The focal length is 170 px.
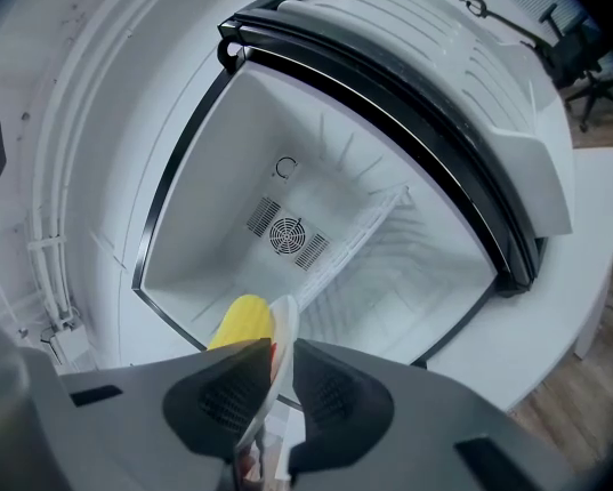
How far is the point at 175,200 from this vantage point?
0.189 metres

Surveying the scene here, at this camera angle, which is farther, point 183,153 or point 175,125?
point 175,125

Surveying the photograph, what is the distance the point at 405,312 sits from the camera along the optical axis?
289 millimetres

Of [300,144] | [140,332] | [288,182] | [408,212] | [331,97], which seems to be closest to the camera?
[331,97]

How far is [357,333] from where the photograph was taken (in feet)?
1.170

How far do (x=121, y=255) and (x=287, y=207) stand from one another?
1.594 meters

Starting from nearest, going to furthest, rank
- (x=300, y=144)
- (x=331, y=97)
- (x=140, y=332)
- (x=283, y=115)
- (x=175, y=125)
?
(x=331, y=97) < (x=283, y=115) < (x=300, y=144) < (x=175, y=125) < (x=140, y=332)

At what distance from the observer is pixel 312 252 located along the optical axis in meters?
0.403

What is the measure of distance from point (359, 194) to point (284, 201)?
16.3cm

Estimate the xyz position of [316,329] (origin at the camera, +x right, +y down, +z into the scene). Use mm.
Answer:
(32, 229, 445)

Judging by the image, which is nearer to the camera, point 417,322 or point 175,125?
point 417,322

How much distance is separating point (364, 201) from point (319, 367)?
1.112 feet

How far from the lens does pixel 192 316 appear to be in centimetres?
24.8

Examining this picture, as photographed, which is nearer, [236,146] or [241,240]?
[236,146]

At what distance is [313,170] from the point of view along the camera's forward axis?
0.364 meters

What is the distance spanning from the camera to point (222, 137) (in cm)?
19.3

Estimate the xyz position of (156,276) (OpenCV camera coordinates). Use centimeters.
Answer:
(-25.8, 5.3, 23.1)

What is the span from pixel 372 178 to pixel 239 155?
21.7 centimetres

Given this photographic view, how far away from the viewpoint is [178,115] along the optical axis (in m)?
0.719

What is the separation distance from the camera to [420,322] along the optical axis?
24.5 centimetres

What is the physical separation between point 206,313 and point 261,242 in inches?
7.97

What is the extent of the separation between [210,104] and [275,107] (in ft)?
0.316

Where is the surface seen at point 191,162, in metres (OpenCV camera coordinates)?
(-0.140, -0.106, 0.175)
